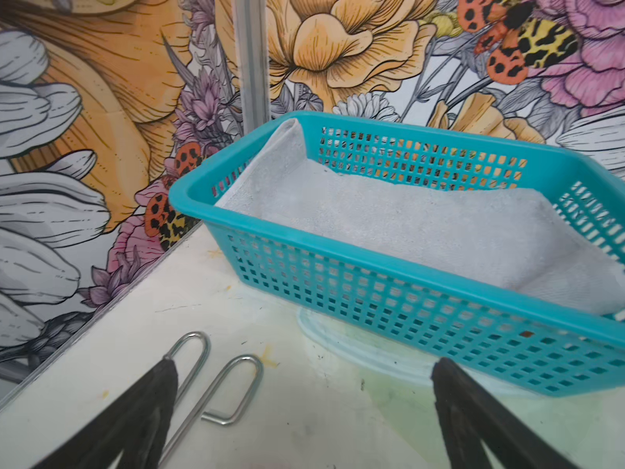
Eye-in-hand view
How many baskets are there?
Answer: One basket.
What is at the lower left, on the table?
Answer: It is a bent metal wire object with looped ends.
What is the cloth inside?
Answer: A teal plastic basket.
I need to know which of the grey towel at x=408, y=227 and pixel x=395, y=336 is farther from the camera. Answer in a sentence.
Answer: The grey towel at x=408, y=227 is the farther one.
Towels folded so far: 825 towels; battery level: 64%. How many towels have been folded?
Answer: 825 towels have been folded so far.
